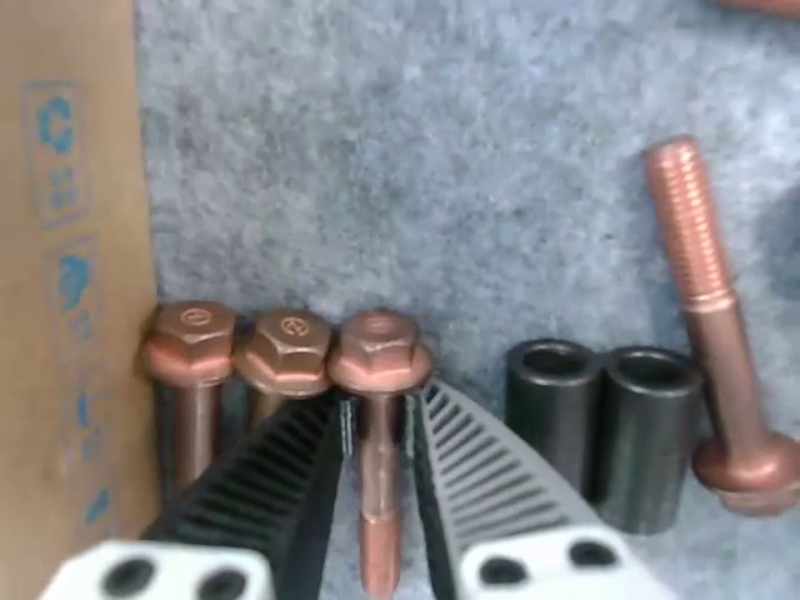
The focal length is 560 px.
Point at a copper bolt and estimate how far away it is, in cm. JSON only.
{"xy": [748, 463], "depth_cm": 10.9}
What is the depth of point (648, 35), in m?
0.09
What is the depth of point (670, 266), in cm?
10.8
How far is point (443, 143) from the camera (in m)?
0.10
